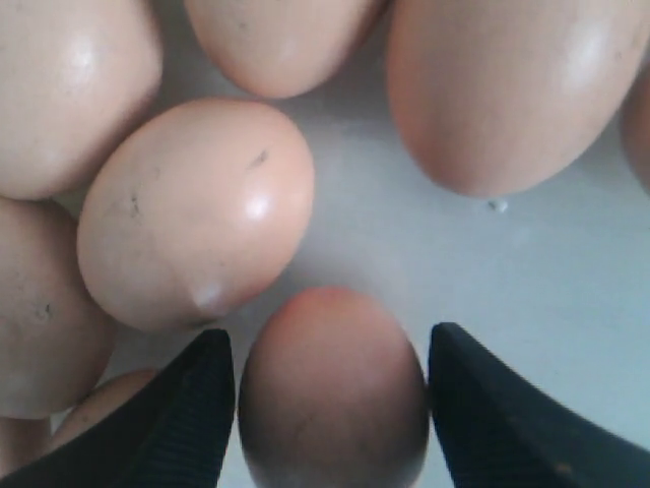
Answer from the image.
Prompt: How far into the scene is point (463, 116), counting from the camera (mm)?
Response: 82 millimeters.

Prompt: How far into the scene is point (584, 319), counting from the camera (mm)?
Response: 135 millimeters.

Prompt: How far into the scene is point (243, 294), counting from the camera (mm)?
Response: 102 millimeters.

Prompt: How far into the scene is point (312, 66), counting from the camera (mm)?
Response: 95 millimeters.

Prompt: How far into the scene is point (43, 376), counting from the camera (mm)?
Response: 112 millimeters.

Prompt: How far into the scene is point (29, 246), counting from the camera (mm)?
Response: 108 millimeters.

